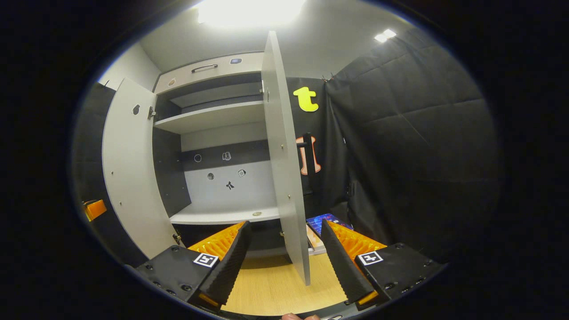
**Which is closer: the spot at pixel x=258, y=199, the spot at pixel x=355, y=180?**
The spot at pixel x=258, y=199

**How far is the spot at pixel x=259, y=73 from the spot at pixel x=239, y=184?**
22.9 in

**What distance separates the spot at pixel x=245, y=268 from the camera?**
23.0 in

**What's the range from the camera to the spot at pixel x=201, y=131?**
24.0 in

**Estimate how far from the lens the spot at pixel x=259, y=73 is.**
16.5 in

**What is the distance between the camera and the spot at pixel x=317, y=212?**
44.0 in

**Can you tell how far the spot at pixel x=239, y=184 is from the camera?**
27.1 in

